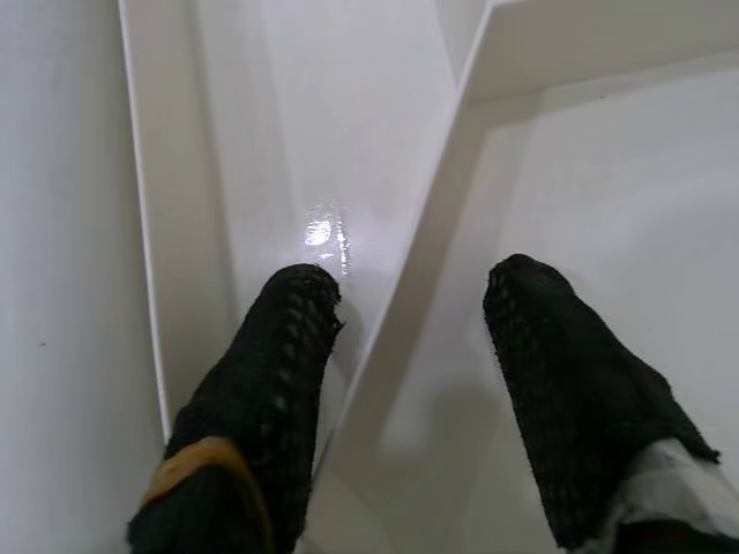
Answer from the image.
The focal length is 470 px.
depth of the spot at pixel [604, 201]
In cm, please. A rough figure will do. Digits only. 12
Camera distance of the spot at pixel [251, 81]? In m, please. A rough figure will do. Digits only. 0.14
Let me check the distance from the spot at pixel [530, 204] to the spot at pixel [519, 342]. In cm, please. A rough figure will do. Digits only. 4
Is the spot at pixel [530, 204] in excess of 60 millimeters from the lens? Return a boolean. true
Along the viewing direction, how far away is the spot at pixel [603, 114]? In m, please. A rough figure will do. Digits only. 0.12
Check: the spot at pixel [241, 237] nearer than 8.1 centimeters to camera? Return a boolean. false
